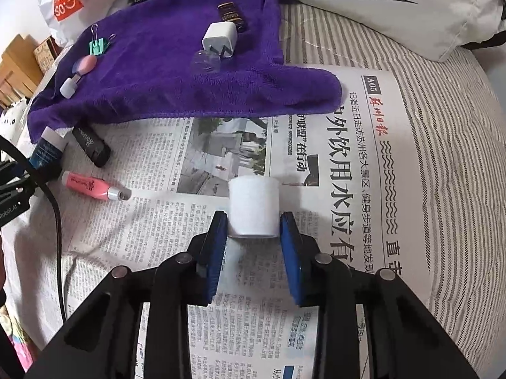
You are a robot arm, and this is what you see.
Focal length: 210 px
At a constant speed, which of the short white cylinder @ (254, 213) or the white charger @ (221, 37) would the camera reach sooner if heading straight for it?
The short white cylinder
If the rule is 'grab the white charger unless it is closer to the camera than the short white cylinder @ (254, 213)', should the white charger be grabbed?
Yes
